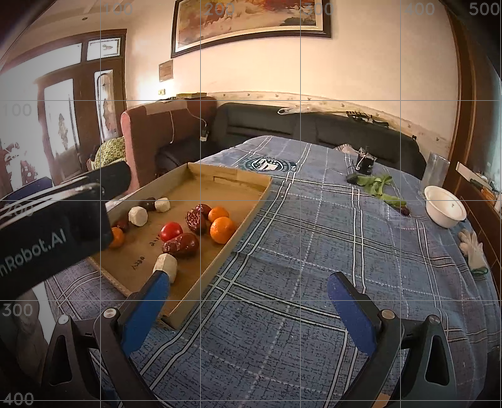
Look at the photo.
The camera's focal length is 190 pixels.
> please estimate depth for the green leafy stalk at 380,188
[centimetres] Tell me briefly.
Depth: 42.9 centimetres.
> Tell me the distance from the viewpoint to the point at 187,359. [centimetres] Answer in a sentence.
That's 13.5 centimetres.
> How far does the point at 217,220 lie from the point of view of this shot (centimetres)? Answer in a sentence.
It's about 25.3 centimetres away.
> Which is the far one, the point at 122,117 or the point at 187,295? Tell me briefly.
The point at 122,117, by depth.
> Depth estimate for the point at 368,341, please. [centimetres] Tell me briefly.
Around 5.4 centimetres.
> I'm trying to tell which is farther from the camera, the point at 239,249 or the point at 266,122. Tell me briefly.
The point at 266,122.
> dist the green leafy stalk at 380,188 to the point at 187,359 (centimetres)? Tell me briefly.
Roughly 54.9 centimetres.
